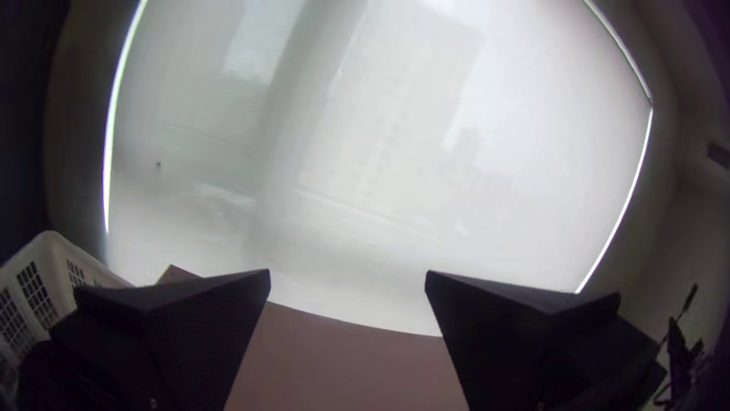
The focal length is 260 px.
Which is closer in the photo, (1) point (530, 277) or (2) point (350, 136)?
(2) point (350, 136)

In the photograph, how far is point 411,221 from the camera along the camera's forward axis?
64.6cm

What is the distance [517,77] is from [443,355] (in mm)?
743

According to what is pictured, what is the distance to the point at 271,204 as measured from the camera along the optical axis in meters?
0.606

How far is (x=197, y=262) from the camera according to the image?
2.143 feet

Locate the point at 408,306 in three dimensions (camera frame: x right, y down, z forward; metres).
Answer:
(0.188, 0.290, 0.743)

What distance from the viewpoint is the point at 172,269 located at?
1.649 ft

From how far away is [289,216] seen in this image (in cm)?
62.0

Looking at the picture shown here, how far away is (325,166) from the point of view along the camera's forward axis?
1.906ft

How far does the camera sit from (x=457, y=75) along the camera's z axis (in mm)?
511

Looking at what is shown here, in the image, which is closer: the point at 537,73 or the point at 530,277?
the point at 537,73

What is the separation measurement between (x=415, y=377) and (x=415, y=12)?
815 millimetres

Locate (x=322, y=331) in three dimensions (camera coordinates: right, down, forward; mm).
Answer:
(-54, 265, 531)

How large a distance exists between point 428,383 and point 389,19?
80.9cm

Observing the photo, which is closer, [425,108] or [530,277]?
[425,108]

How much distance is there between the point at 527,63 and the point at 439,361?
2.633ft

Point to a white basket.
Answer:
(65,256)

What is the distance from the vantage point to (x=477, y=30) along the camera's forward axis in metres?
0.463
